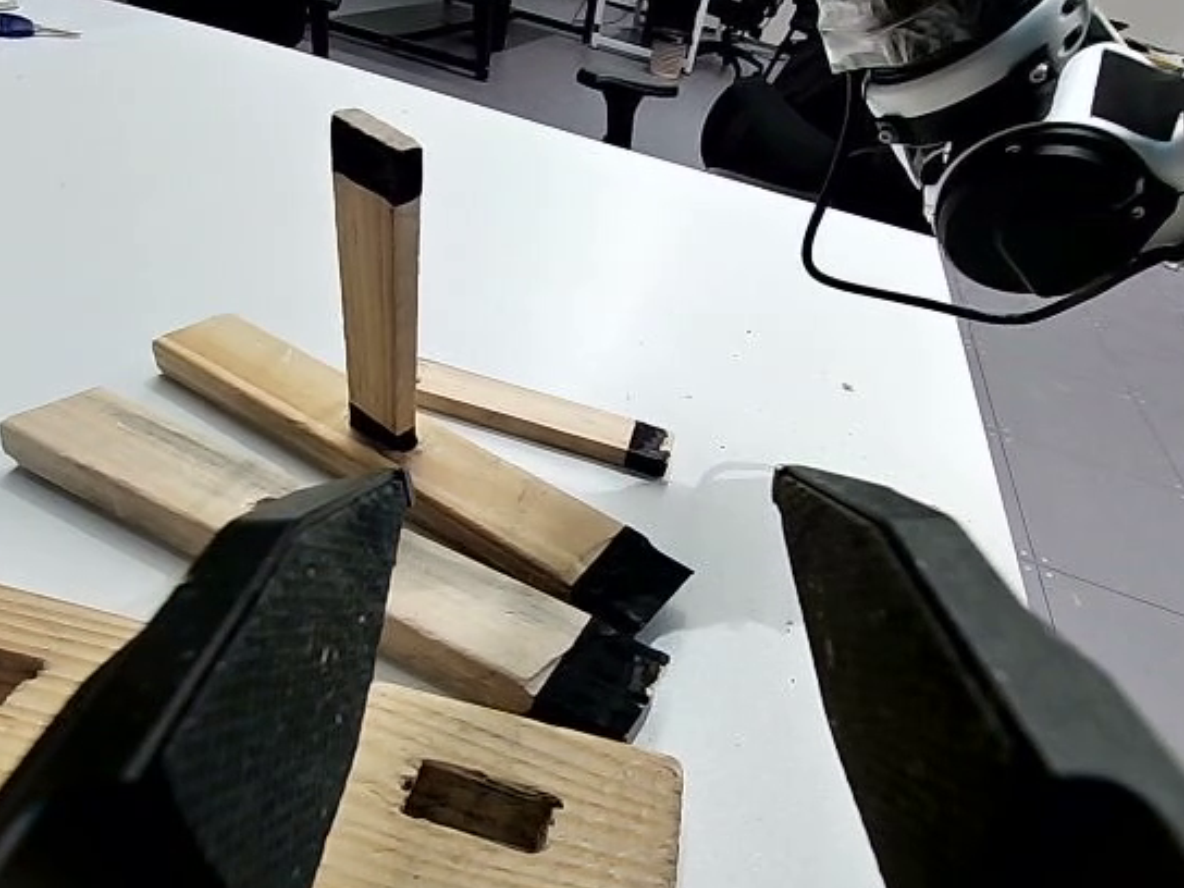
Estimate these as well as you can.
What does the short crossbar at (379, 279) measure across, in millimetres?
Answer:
roughly 26mm
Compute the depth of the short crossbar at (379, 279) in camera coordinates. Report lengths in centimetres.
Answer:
About 20.6cm from the camera.
